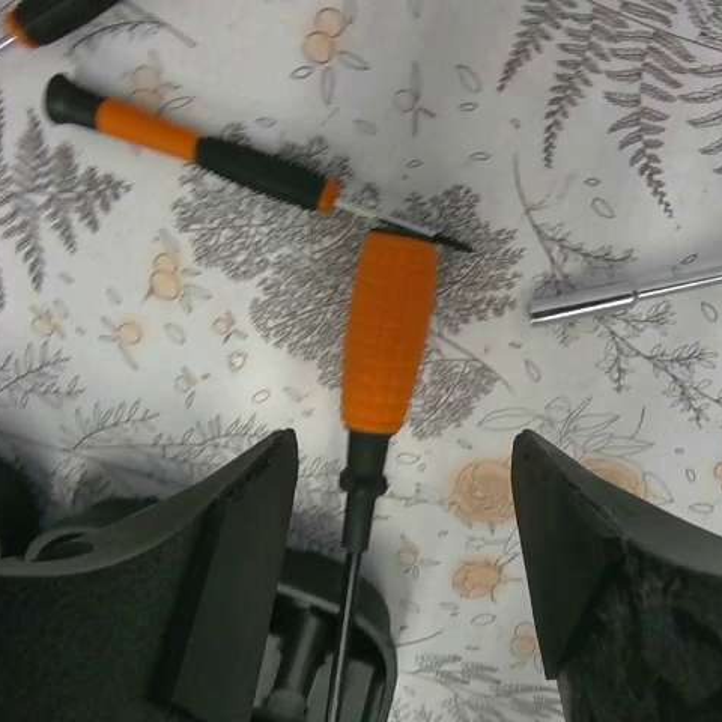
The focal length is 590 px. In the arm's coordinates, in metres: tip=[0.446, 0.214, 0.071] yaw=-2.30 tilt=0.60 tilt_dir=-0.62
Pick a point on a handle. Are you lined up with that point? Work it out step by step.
Handle: pixel (265, 173)
Spot straight below the gripper: (414, 391)
Offset right in the image ≈ -0.048 m
Offset up in the image ≈ 0.067 m
Image right, in the arm's axes = (cos(yaw), sin(yaw)) = (cos(-2.30), sin(-2.30)) = (-0.666, -0.746)
Image up, in the arm's axes = (-sin(yaw), cos(yaw)) = (0.746, -0.666)
Move = offset right × image right + offset up × image up = -0.048 × (-0.666, -0.746) + 0.067 × (0.746, -0.666) = (0.082, -0.009) m
Target = tip + move = (0.446, 0.214) + (0.082, -0.009) = (0.528, 0.205) m
Length of the move = √(0.082² + (-0.009)²) = 0.082 m
Lined up (within 0.02 m)? 0.082 ≥ 0.02, so no
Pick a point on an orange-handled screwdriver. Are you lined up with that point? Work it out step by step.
Orange-handled screwdriver: pixel (391, 307)
Spot straight below the gripper: (414, 391)
Offset right in the image ≈ -0.006 m
Offset up in the image ≈ 0.027 m
Image right, in the arm's axes = (cos(yaw), sin(yaw)) = (cos(-2.30), sin(-2.30)) = (-0.666, -0.746)
Image up, in the arm's axes = (-sin(yaw), cos(yaw)) = (0.746, -0.666)
Move = offset right × image right + offset up × image up = -0.006 × (-0.666, -0.746) + 0.027 × (0.746, -0.666) = (0.024, -0.014) m
Target = tip + move = (0.446, 0.214) + (0.024, -0.014) = (0.470, 0.200) m
Length of the move = √(0.024² + (-0.014)²) = 0.028 m
Lined up (within 0.02 m)? 0.028 ≥ 0.02, so no
